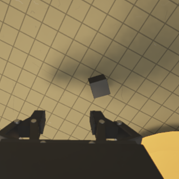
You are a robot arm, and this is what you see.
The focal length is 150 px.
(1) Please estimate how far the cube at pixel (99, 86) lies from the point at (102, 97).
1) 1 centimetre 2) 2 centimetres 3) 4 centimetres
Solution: 3
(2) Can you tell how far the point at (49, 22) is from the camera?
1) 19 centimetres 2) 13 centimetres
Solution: 1
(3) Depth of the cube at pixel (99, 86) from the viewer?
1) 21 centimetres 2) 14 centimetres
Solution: 1
